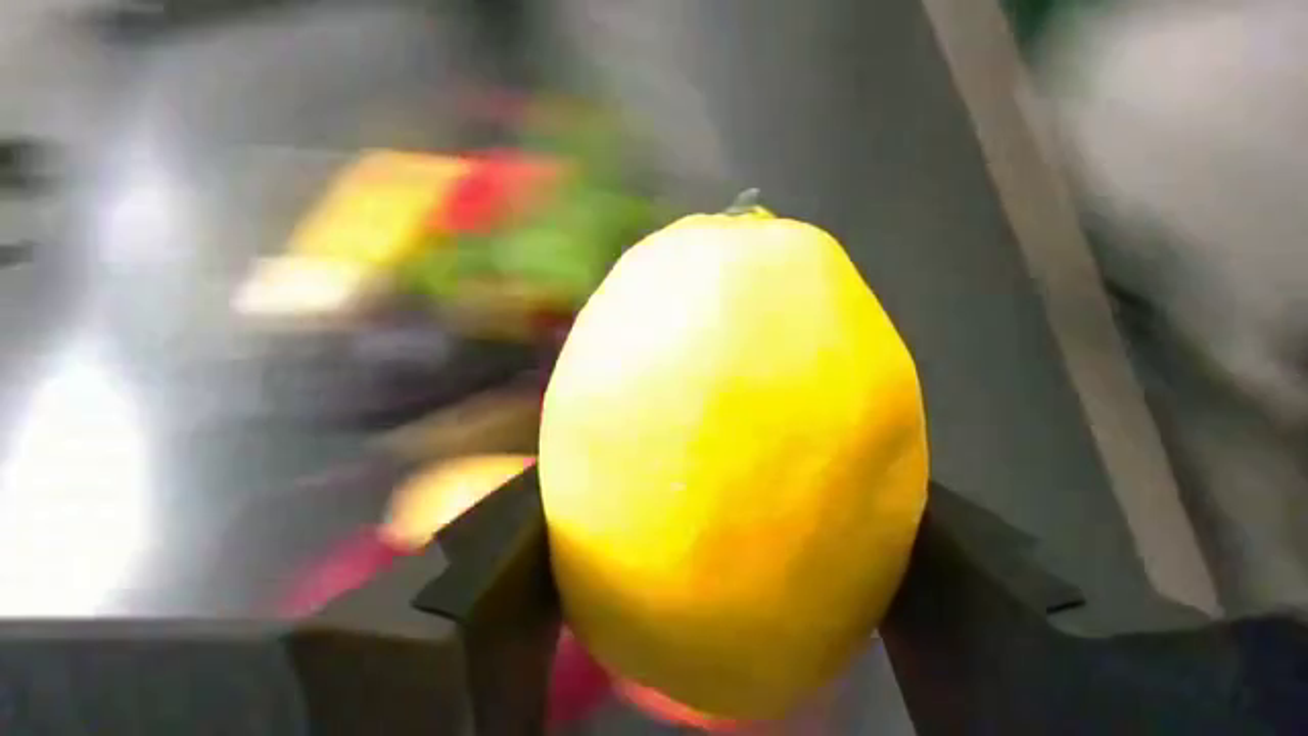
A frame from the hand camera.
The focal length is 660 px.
Prompt: Exceeds 2 cm in width: the yellow lemon? Yes or no?
Response: Yes.

Prompt: Camera-to-yellow lemon range (cm)?
Response: 7.2 cm.

